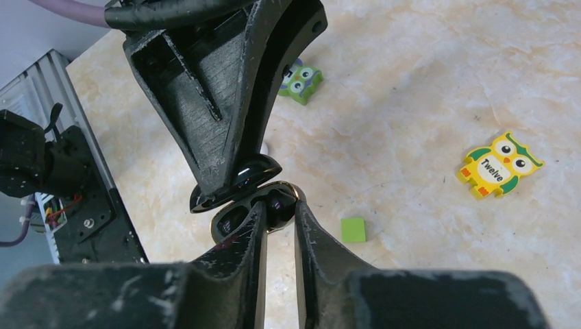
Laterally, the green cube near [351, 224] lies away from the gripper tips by 70 mm right.
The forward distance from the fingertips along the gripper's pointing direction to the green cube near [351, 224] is 78 mm.
